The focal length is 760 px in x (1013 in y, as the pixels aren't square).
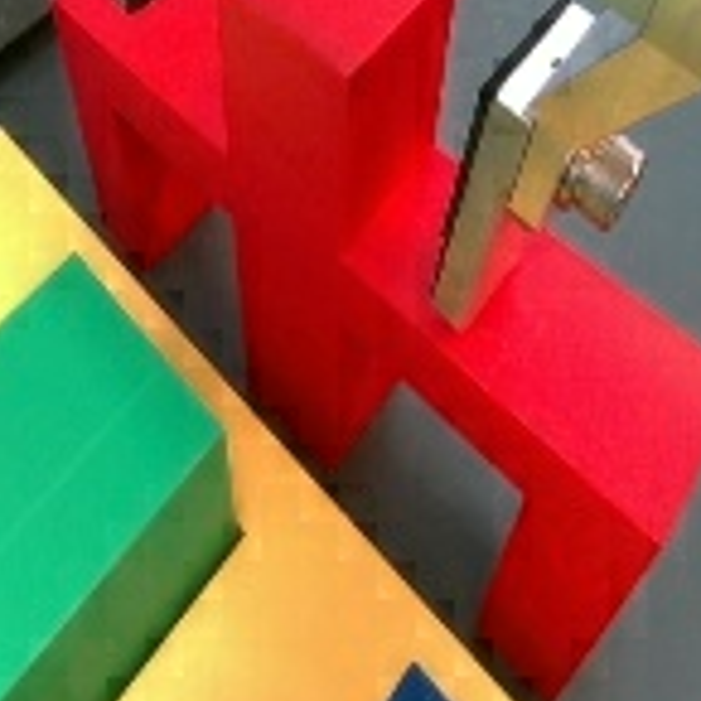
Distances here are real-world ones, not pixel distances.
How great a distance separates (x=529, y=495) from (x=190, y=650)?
0.062 metres

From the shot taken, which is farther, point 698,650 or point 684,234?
point 684,234

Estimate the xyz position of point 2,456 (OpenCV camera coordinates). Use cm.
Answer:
(-5.0, 1.2, 10.5)

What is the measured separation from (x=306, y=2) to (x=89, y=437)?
63 mm

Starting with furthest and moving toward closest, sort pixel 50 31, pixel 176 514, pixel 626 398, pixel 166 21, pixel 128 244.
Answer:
pixel 50 31 > pixel 128 244 > pixel 166 21 > pixel 626 398 > pixel 176 514

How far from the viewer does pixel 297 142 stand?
0.435 ft

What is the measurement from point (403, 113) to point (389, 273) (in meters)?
0.022

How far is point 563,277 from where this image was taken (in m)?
0.143

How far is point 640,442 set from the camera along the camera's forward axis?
0.129 m

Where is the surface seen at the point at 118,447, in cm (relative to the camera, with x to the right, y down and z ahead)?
(-3.4, 1.1, 10.8)

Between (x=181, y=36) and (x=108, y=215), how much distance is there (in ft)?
0.223

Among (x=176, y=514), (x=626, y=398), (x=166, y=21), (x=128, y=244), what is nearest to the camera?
(x=176, y=514)

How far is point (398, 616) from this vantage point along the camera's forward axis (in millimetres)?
128

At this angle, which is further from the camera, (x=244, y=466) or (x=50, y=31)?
(x=50, y=31)

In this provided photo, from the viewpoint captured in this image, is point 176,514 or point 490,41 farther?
point 490,41

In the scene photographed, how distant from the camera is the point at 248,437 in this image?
0.458ft

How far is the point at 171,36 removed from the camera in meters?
0.167

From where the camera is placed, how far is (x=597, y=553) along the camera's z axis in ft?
0.442

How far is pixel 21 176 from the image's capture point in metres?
0.163

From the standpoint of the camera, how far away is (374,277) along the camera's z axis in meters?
0.141

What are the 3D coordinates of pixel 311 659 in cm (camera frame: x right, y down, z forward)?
(-0.7, 3.7, 12.4)

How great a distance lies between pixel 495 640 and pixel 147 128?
118mm
